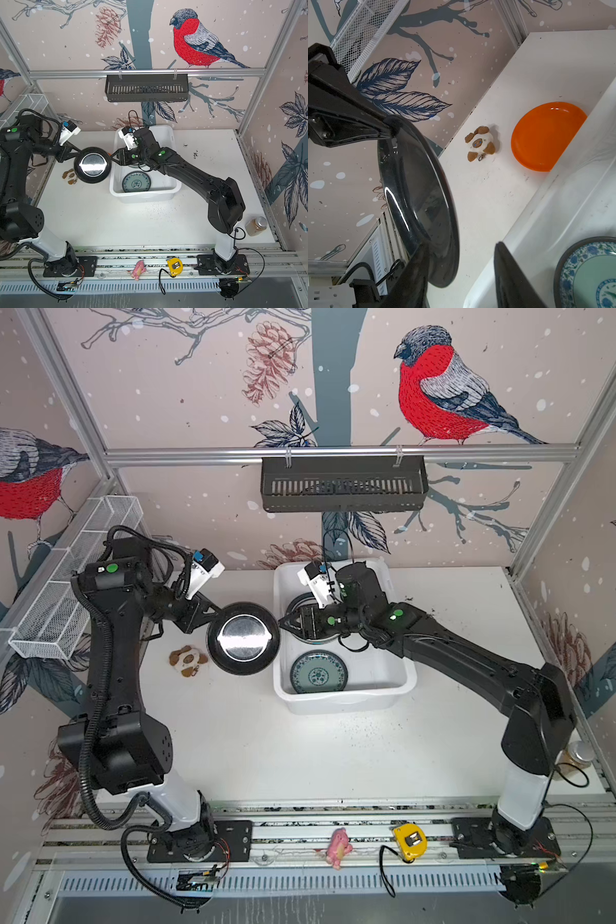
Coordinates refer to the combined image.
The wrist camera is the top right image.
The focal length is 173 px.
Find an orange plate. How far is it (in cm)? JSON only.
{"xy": [546, 136], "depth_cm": 36.9}
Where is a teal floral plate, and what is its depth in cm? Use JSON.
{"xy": [615, 280], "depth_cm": 22.9}
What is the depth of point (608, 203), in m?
0.26
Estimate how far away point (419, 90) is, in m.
0.53
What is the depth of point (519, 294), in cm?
6.1
